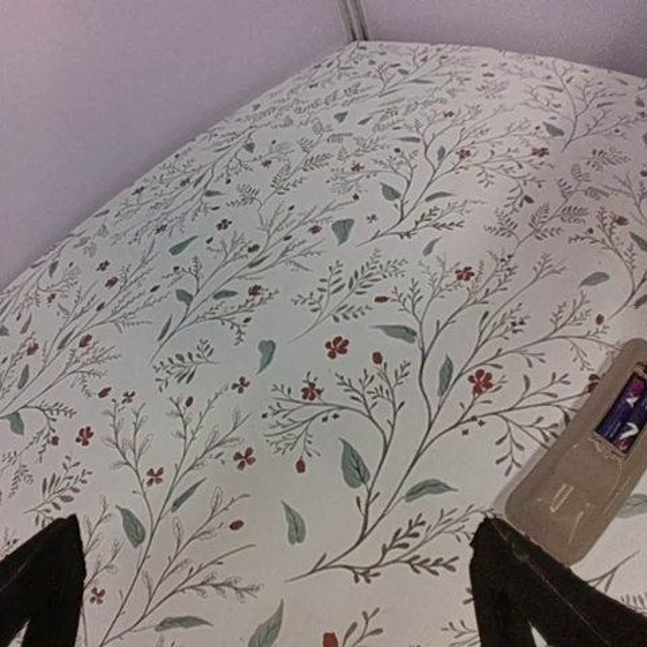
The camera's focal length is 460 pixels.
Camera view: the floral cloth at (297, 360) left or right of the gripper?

Right.

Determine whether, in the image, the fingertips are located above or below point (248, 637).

Above.

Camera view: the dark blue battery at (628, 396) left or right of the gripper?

Right.

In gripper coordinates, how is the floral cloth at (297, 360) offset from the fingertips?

1.3 cm to the right / 6.9 cm down / 20.0 cm forward.

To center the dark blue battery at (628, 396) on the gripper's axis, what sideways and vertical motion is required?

18.1 cm to the right / 3.0 cm down.

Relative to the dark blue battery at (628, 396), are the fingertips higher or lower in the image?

Lower.

